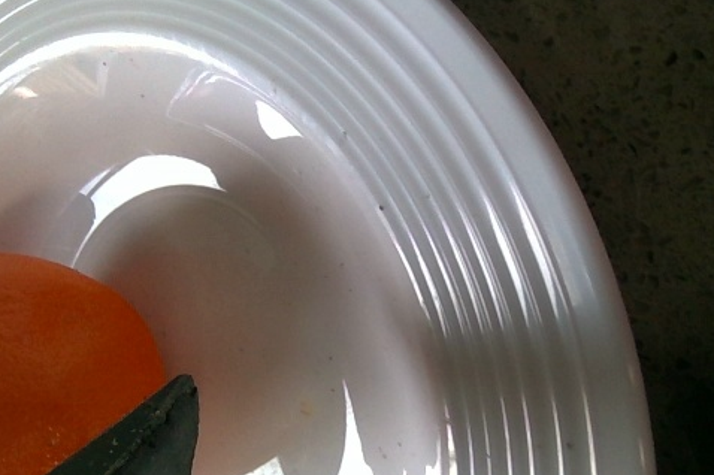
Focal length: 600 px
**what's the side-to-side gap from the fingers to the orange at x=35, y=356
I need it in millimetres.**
left: 74 mm

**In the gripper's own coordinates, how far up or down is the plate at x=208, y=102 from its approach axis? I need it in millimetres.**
up: 37 mm

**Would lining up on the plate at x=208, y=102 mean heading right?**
no

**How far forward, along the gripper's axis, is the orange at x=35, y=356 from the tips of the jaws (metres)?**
0.009 m

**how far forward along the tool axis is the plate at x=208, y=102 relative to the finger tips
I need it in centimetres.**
4.6 cm

